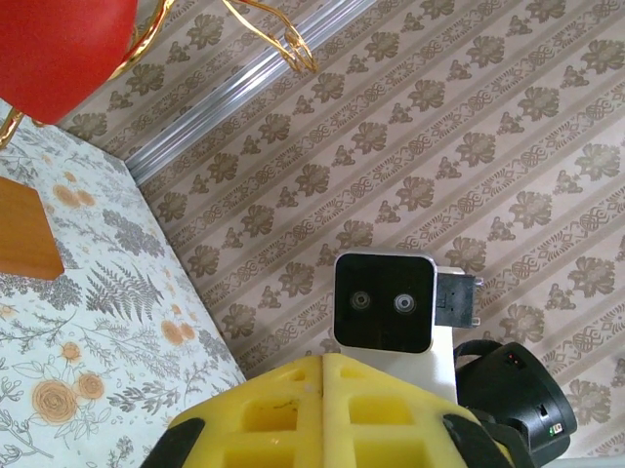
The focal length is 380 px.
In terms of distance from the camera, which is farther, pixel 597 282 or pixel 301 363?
pixel 597 282

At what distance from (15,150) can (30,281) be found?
21.8 cm

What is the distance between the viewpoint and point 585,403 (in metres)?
0.580

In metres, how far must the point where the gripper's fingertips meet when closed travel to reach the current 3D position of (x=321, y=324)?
0.605

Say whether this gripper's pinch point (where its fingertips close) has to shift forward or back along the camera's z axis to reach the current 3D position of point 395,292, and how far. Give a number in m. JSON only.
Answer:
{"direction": "forward", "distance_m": 0.063}

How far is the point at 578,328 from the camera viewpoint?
60.1cm

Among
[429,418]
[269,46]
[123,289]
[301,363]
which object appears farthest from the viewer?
[269,46]

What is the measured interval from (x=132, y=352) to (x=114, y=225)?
23.1cm

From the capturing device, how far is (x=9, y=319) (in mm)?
329

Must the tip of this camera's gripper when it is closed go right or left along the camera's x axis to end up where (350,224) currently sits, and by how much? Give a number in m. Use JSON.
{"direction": "right", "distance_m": 0.062}

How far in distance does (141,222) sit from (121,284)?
0.622 ft

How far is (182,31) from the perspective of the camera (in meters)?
0.629

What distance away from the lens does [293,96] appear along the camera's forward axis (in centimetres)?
78.2

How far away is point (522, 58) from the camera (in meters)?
0.697

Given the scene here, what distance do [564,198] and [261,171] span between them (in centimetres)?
55.2

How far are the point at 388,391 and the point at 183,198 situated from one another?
0.785 m

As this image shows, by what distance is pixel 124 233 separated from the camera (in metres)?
0.598

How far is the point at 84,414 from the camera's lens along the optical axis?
1.096 ft

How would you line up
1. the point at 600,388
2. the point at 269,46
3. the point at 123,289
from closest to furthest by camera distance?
the point at 123,289
the point at 600,388
the point at 269,46

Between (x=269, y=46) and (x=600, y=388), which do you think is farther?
(x=269, y=46)

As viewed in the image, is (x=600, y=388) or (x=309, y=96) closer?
(x=600, y=388)

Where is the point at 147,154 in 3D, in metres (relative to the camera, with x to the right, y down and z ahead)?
(-0.352, -0.168, 0.794)

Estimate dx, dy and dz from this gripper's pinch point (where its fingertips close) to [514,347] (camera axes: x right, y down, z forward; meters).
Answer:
(0.121, 0.036, 0.139)

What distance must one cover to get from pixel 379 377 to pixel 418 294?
0.082 metres

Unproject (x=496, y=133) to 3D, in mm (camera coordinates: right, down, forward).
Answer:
(326, -184, 683)

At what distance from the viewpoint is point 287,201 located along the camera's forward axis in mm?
743

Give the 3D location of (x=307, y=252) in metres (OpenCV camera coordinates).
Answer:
(-0.016, 0.033, 0.716)
